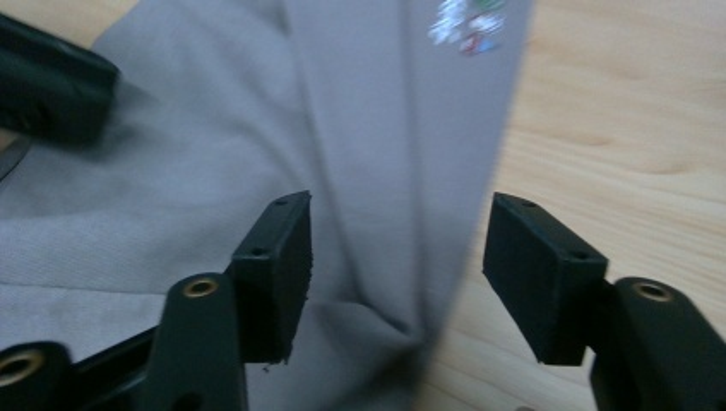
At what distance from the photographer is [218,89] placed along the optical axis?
0.584ft

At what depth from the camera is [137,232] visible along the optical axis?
0.428 ft

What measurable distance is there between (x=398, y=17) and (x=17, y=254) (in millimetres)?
194

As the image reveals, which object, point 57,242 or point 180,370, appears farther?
point 57,242

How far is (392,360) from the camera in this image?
0.339 feet

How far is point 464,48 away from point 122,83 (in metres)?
0.176

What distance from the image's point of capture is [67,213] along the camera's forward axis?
0.140 metres

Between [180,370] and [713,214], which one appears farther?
[713,214]

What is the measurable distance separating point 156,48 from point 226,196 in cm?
11.1

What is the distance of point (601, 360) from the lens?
0.064 metres

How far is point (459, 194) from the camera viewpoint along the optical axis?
148 millimetres

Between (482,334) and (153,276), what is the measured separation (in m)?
0.113

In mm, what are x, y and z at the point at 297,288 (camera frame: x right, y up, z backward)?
(-14, -18, -80)

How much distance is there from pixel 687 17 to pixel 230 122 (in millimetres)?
282

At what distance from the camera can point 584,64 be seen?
0.673ft

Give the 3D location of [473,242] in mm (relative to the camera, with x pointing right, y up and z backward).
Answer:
(40, -14, -136)

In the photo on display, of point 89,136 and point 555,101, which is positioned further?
point 555,101

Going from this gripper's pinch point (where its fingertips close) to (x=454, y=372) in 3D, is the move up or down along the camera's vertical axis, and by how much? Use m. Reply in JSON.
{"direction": "down", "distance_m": 0.047}

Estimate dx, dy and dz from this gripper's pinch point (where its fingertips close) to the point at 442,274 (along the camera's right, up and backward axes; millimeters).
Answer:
(19, -17, -15)

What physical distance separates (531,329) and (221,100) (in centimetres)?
16.0

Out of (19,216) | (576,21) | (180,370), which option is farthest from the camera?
(576,21)

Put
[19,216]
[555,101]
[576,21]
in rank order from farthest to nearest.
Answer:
[576,21]
[555,101]
[19,216]

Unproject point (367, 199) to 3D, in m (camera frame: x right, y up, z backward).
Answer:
(0.002, 0.002, -0.140)

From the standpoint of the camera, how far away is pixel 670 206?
0.154 m

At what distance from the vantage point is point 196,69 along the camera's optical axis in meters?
0.186

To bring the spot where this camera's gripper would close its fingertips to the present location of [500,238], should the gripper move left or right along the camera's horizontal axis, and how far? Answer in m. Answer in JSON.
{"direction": "right", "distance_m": 0.023}

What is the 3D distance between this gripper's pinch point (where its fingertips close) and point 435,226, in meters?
0.030
